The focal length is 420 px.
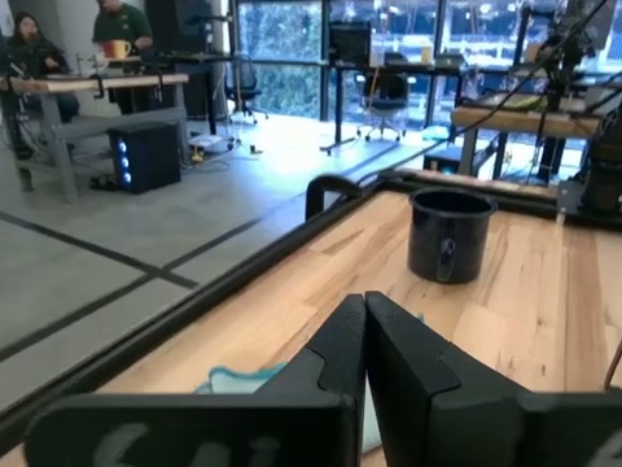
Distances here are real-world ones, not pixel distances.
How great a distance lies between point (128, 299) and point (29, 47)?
7.275 ft

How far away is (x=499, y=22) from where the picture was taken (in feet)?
11.86

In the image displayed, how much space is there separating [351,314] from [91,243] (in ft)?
8.98

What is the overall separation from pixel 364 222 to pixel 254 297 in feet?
0.88

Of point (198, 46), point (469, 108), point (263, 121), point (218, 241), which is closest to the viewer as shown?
point (469, 108)

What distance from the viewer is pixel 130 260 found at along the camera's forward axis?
2.31 metres

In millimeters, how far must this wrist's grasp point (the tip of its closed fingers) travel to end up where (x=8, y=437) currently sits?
306

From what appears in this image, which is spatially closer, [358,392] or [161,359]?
[358,392]

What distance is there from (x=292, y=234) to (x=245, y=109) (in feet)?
15.99

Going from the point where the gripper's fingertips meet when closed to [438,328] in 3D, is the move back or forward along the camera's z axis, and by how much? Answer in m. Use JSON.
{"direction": "forward", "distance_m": 0.306}

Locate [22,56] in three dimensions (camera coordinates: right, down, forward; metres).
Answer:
(-2.005, -1.230, 2.955)

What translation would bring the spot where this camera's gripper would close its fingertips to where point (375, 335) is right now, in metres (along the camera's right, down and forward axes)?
(0.000, 0.001, -0.023)

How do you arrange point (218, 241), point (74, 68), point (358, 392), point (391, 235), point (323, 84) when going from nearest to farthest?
1. point (358, 392)
2. point (391, 235)
3. point (218, 241)
4. point (74, 68)
5. point (323, 84)

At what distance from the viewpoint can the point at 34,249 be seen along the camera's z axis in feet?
7.95

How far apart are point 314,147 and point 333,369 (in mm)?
4702

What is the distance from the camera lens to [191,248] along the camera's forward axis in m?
2.45

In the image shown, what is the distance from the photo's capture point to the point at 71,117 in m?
3.18

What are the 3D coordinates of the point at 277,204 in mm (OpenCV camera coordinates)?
(-242, -214, 3113)

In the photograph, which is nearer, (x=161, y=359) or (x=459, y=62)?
(x=161, y=359)

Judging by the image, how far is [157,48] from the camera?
3.60 meters

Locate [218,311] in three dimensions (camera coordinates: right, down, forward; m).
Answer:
(-0.096, 0.082, 0.440)

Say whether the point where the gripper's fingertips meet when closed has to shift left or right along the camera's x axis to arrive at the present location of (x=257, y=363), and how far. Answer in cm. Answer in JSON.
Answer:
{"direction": "left", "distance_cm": 6.0}

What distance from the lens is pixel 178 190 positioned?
3395mm

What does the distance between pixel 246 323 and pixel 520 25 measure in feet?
11.75

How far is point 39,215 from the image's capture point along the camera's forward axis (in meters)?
2.89

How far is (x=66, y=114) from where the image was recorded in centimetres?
314.9
